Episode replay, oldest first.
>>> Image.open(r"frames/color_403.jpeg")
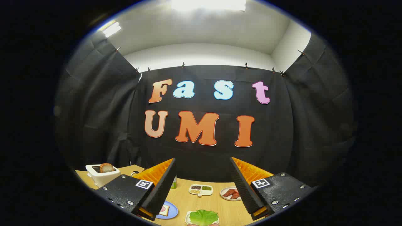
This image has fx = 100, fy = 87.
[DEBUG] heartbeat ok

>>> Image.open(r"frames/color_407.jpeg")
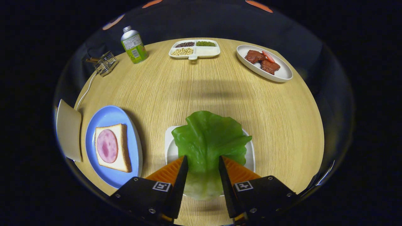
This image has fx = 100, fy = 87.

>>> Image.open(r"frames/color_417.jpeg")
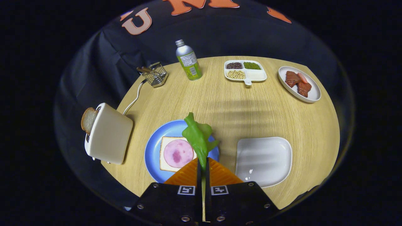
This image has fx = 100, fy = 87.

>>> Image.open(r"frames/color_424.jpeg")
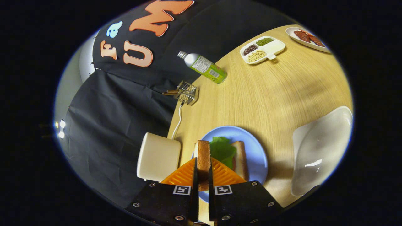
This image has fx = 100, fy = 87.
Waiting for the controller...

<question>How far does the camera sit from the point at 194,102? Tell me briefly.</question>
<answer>Estimated at 50.4 cm.</answer>
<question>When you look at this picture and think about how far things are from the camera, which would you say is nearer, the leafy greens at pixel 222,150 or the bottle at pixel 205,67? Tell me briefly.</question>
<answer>That's the leafy greens.</answer>
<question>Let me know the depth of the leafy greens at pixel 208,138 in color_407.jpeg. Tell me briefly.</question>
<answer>About 14.6 cm.</answer>
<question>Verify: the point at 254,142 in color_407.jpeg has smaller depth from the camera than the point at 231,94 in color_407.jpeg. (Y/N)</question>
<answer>Y</answer>
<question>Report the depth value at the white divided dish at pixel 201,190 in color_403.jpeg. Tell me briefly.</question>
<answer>Depth: 52.5 cm.</answer>
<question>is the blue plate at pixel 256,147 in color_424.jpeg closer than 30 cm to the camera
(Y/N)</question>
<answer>Y</answer>
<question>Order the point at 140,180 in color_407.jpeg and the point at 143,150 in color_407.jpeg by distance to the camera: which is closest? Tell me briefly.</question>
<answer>The point at 140,180 in color_407.jpeg is closer.</answer>
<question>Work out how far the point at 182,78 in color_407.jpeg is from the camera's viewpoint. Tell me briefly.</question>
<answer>Its depth is about 22.4 cm.</answer>
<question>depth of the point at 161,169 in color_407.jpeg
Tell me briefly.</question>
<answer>Roughly 10.1 cm from the viewpoint.</answer>
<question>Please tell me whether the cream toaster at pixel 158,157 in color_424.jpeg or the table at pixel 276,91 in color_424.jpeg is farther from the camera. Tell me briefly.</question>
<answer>It's the cream toaster.</answer>
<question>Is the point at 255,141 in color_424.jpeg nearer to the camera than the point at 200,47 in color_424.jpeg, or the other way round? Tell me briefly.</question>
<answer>The point at 255,141 in color_424.jpeg.</answer>
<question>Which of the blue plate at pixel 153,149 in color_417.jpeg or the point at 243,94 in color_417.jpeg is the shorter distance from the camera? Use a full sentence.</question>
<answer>The blue plate at pixel 153,149 in color_417.jpeg is in front.</answer>
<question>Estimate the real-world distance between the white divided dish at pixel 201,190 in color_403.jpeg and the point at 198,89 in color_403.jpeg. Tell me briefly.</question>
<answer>It's about 102.8 cm.</answer>
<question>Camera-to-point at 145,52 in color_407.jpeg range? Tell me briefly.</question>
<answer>24.8 cm, roughly.</answer>
